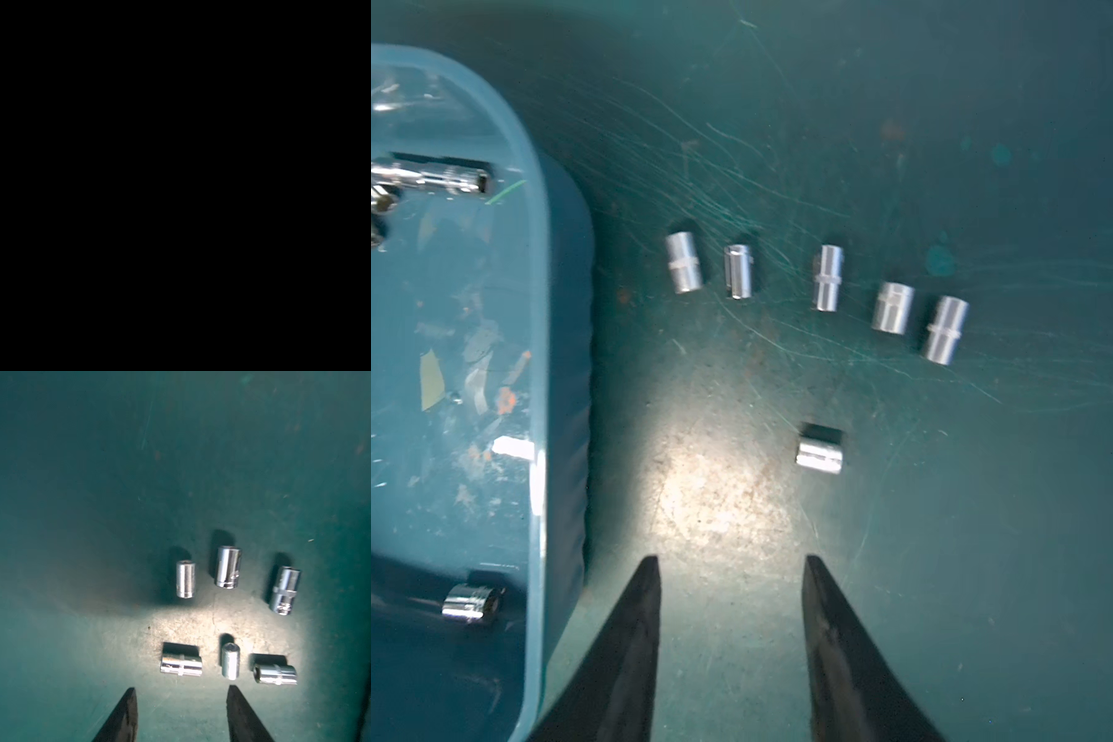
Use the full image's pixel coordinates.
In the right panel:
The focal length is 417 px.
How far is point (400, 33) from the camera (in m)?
0.191
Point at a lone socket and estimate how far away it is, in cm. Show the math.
Position in the image: (471, 603)
Endpoints: (443, 602), (498, 606)
Apparent span = sqrt((498 - 443)^2 + (606 - 602)^2) = 55 px
Real span: about 2.7 cm
Distance = focal length * real span / apparent span = 417 * 2.7 / 55 = 20.5 cm
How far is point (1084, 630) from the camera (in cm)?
18.7
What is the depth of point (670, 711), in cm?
21.5
